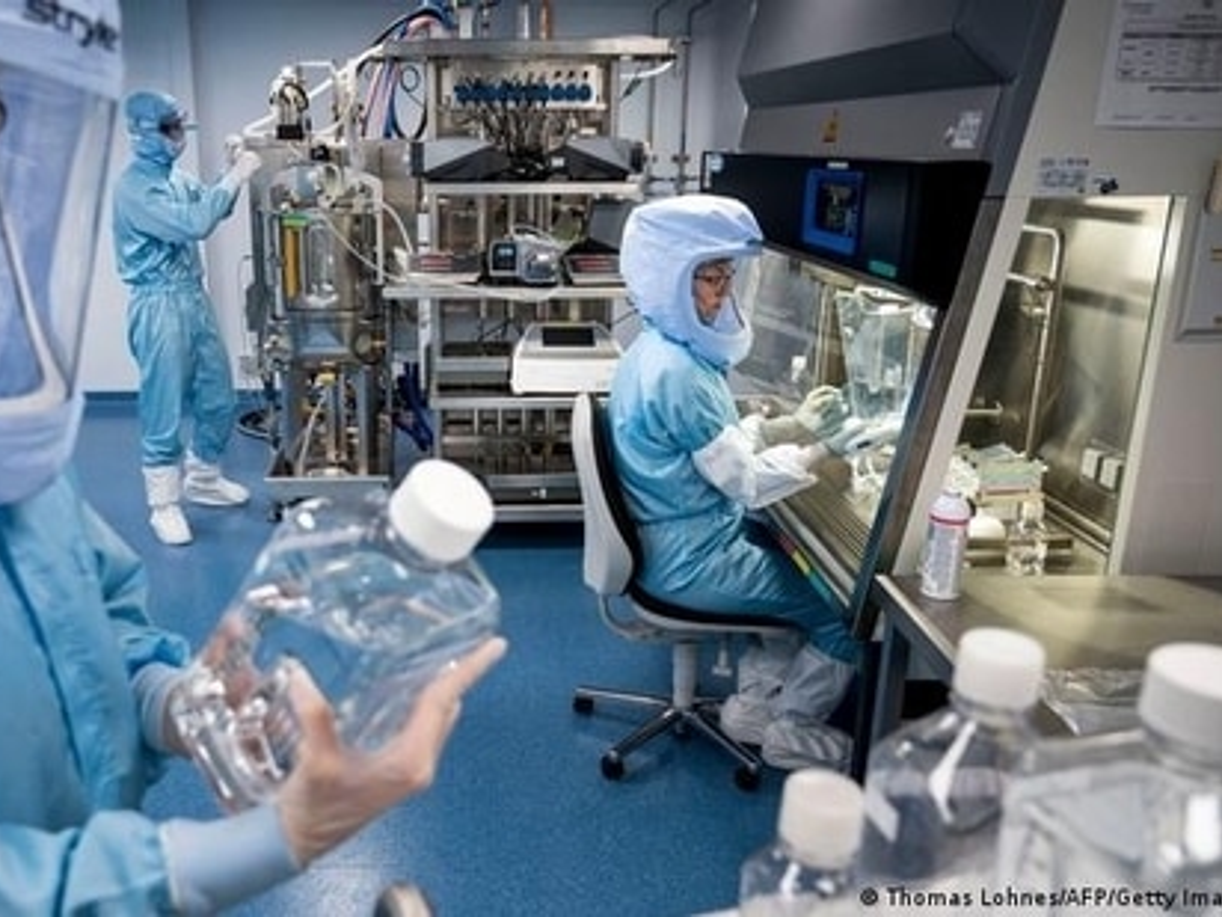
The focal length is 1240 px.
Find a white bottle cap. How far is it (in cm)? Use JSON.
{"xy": [440, 511], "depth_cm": 66.5}
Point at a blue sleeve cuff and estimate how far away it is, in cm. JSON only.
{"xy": [226, 859], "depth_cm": 68.2}
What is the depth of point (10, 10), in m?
0.62
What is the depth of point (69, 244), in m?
0.75
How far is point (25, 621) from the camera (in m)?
0.73
